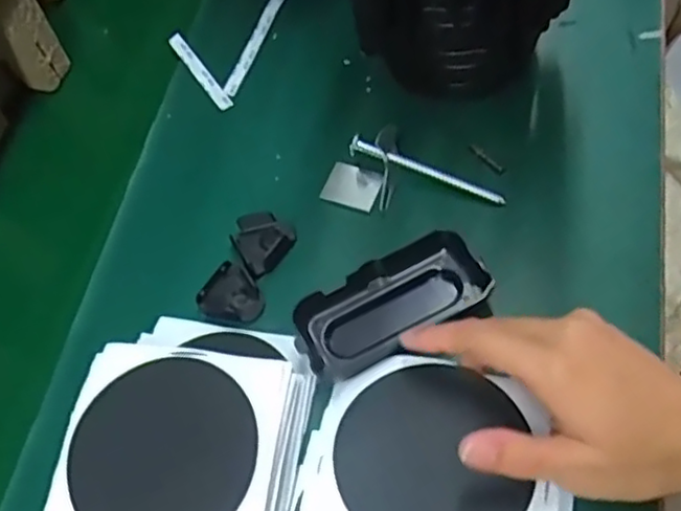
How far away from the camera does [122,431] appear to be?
346mm

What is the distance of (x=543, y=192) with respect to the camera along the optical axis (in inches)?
16.67

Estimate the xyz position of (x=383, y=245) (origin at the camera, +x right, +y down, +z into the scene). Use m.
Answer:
(0.027, -0.006, 0.428)

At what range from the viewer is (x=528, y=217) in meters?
0.42

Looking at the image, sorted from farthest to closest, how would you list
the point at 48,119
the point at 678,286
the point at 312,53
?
the point at 678,286
the point at 48,119
the point at 312,53

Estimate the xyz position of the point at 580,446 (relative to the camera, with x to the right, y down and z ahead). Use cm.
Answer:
(10.4, 8.3, 29.8)

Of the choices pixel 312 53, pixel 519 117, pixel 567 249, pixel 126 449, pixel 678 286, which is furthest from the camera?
pixel 678 286

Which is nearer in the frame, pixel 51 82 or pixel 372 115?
pixel 372 115

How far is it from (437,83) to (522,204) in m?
0.10

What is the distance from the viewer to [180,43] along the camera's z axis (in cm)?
53.8

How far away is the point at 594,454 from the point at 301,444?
15.0cm

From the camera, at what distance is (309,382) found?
0.37 m

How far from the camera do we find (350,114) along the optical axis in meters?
0.48

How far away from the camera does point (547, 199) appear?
16.56 inches

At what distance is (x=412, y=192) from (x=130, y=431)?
21.9 centimetres

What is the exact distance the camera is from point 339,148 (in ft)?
1.52

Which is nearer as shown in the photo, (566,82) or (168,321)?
(168,321)

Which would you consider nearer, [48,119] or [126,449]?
[126,449]

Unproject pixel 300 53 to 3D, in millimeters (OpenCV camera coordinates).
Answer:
(-30, -151, 513)

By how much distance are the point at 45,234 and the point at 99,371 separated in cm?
22.8

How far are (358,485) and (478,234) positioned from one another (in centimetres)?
17.8

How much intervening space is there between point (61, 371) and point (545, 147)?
1.098ft

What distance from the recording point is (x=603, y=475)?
30.1 cm
